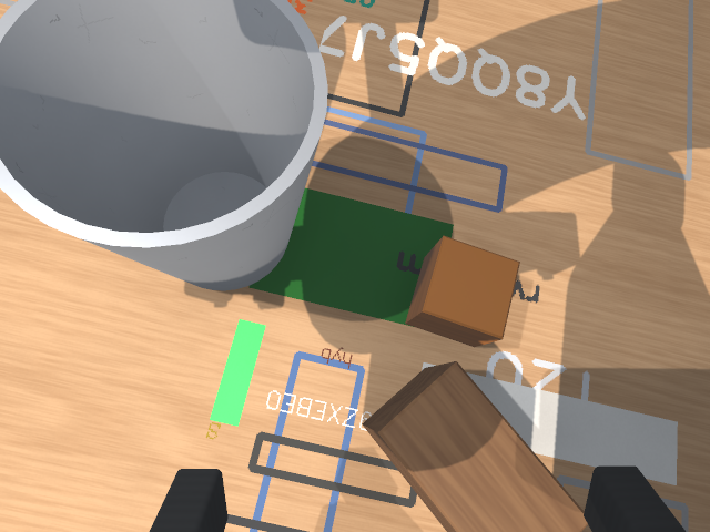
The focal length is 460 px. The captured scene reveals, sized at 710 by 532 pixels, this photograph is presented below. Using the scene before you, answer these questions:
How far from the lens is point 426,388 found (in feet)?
0.448

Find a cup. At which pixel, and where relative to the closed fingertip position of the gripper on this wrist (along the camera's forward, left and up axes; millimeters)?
[163,128], offset (54, 74, 94)

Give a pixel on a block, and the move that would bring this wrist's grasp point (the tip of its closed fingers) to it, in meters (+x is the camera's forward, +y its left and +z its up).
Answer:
(469, 458), offset (0.033, -0.022, -0.006)

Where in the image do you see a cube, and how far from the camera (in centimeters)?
[464,293], 15.7 centimeters

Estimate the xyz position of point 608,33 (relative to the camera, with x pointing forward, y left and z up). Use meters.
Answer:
(0.231, -0.127, 0.116)

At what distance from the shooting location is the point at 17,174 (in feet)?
0.305

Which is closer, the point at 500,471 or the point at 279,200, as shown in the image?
the point at 279,200

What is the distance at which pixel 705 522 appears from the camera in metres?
0.173

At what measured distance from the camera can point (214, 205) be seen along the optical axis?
7.15 inches

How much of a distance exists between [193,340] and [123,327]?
26 millimetres

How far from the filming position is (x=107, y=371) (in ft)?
0.541

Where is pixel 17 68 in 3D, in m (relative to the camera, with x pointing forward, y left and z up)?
(0.102, 0.075, 0.044)

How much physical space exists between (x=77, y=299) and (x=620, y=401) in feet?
0.694

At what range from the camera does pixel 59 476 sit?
0.155 metres

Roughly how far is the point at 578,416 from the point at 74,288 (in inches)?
7.75

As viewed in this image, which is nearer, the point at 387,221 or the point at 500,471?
the point at 500,471

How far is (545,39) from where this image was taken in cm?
22.6

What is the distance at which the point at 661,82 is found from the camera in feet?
0.743

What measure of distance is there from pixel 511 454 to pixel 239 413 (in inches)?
3.66
